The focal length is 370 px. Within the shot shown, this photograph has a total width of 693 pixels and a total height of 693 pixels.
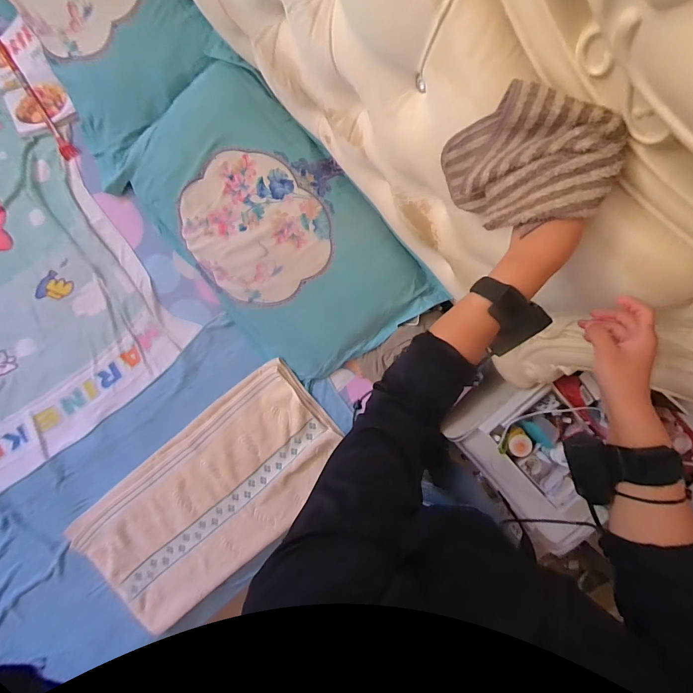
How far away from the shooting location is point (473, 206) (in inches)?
18.99

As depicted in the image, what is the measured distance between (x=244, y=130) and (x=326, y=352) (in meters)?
0.531

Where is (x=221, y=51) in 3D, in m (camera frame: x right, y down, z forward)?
(-0.261, -0.618, 0.777)

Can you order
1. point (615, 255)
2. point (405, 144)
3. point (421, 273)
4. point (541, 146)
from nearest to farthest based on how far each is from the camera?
point (541, 146) → point (615, 255) → point (405, 144) → point (421, 273)

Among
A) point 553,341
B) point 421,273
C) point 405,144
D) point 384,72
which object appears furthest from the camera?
point 421,273

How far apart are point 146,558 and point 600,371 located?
41.83 inches

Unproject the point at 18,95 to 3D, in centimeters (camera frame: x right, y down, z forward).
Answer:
(-75.2, -57.5, 84.8)

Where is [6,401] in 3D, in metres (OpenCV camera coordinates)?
(-0.820, 0.134, 0.893)

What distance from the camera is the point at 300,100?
0.696 m

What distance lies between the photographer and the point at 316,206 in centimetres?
81.0

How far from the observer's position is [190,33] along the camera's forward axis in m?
0.783

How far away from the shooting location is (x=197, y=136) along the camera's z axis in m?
0.839

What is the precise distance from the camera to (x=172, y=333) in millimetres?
932

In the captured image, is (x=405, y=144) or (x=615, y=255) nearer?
(x=615, y=255)

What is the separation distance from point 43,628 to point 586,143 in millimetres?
1428

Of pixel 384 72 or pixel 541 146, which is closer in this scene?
pixel 541 146

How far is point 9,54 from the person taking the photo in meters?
0.842

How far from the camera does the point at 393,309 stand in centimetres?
82.8

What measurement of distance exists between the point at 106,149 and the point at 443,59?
80.7 centimetres

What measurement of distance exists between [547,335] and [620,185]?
35.3cm

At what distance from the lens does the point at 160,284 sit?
0.919 m

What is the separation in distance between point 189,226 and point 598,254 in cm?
79.8

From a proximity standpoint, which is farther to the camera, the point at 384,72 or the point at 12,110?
the point at 12,110
